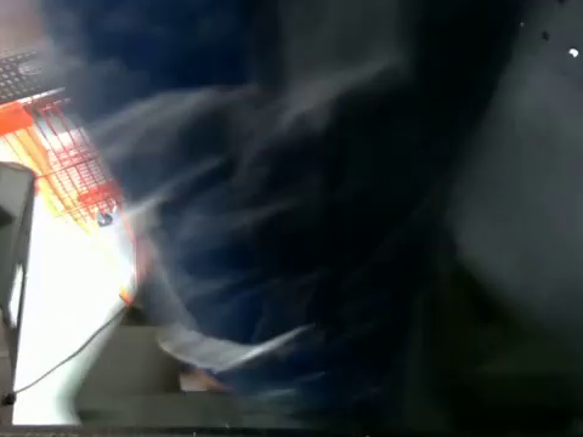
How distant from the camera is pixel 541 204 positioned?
8.72 inches

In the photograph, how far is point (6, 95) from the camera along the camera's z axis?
1.922 ft

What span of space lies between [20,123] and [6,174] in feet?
0.784

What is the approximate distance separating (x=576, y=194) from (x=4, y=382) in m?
0.435

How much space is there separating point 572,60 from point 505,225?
16.0 cm

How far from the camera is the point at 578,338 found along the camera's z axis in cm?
17.6

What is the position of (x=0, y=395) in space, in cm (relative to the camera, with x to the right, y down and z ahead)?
(-23.9, 14.6, 31.2)

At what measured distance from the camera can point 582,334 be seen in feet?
0.580

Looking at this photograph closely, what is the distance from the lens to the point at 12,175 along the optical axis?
0.443m

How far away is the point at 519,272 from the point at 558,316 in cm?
2.4

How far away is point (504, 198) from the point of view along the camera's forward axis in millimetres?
226

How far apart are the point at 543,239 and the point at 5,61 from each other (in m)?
0.695

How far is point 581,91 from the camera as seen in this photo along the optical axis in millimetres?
283

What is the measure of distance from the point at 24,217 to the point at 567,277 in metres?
0.477

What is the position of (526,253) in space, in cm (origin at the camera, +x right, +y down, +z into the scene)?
(11.6, 1.7, 20.1)

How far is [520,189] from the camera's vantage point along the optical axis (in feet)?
0.755

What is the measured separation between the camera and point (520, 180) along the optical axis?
0.235 metres

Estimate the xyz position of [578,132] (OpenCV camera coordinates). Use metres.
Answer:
(0.184, -0.055, 0.262)
